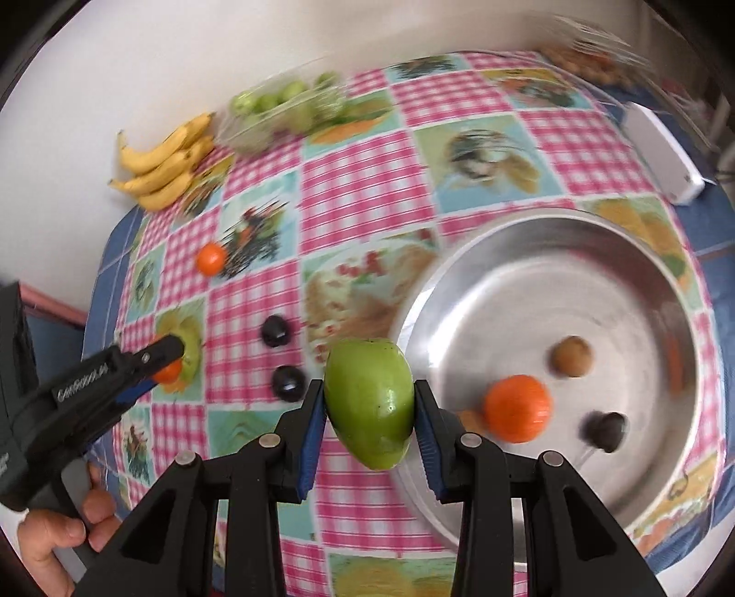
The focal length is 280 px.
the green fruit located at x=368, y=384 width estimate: 1.3 inches.
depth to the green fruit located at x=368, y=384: 3.9 inches.
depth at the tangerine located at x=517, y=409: 5.0 inches.
